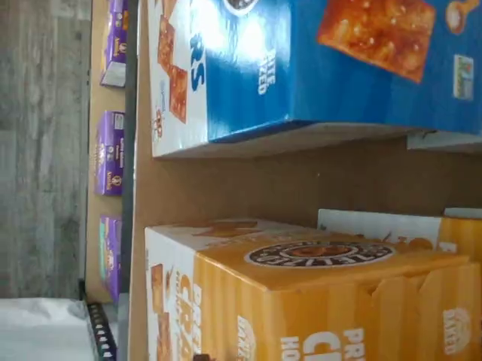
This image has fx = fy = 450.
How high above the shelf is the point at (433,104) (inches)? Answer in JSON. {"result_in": 8.6}
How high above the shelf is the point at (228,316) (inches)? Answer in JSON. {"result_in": 7.1}
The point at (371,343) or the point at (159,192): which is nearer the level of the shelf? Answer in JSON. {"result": "point at (159,192)"}
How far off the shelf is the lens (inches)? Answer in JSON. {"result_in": 12.7}
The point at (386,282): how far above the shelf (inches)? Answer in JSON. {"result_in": 8.6}
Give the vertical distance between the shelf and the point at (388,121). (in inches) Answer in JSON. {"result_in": 8.6}
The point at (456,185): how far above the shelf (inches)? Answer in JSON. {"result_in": 0.0}
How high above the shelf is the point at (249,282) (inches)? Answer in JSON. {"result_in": 7.8}
